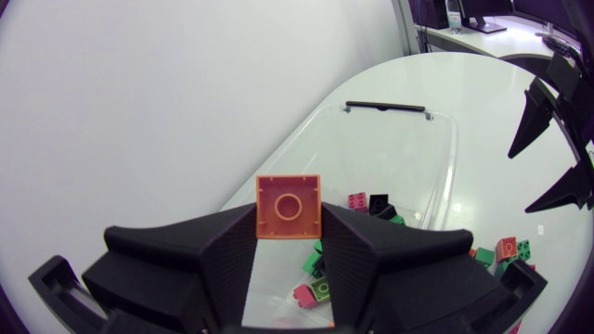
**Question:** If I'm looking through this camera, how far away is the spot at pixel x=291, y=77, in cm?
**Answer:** Approx. 58.9 centimeters

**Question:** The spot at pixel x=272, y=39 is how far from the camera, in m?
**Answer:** Approx. 0.514 meters

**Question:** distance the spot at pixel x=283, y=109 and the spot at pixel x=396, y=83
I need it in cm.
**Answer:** Approx. 37.7 centimeters

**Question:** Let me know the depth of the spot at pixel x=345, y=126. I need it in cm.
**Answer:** Approx. 28.4 centimeters

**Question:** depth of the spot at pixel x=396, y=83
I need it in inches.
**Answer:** Approx. 23.2 inches

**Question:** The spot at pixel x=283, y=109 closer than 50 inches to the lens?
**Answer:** Yep

